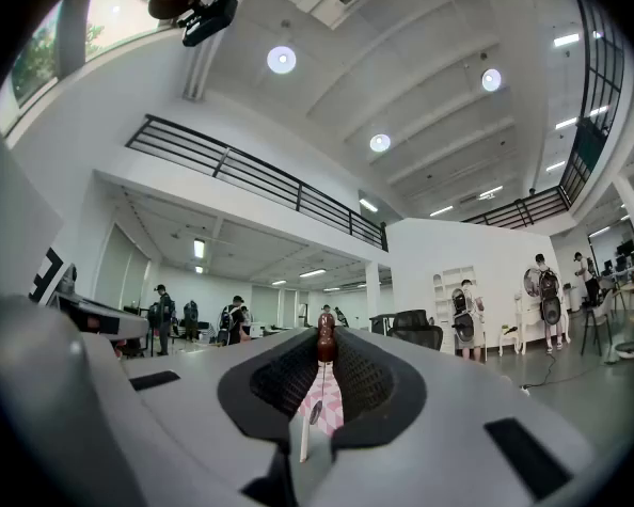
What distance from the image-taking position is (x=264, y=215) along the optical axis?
240.3 centimetres

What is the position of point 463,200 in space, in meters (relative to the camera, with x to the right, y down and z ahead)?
(7.293, -2.621, 5.977)

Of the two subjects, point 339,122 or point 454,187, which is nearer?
point 339,122

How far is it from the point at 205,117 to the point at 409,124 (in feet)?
18.40

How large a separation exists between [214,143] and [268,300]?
6711 mm

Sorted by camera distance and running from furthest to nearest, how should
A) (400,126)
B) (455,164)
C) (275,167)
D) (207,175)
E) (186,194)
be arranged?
(455,164)
(400,126)
(275,167)
(207,175)
(186,194)

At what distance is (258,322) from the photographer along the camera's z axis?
699.0cm

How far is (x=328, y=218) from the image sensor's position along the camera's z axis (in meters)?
3.56

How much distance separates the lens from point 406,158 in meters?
5.01

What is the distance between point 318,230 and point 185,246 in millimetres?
3658

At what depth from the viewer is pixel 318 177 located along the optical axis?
12.943 feet

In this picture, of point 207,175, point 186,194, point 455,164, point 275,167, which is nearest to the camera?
point 186,194

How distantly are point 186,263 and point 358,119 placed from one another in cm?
757.7

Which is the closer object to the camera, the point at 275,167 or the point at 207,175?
the point at 207,175

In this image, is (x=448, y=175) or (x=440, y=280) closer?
(x=440, y=280)

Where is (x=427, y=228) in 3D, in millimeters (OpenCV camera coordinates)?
(2964, -645, 3747)

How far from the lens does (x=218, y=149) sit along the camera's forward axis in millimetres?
2326

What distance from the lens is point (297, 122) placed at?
3605 mm

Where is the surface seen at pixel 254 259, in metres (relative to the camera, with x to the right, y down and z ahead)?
(-1.810, 0.193, 4.543)

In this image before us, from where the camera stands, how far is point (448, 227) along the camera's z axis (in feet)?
10.79

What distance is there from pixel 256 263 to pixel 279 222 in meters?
2.71

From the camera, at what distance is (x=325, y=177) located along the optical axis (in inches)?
161.95

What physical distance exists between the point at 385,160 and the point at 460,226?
148.63 inches
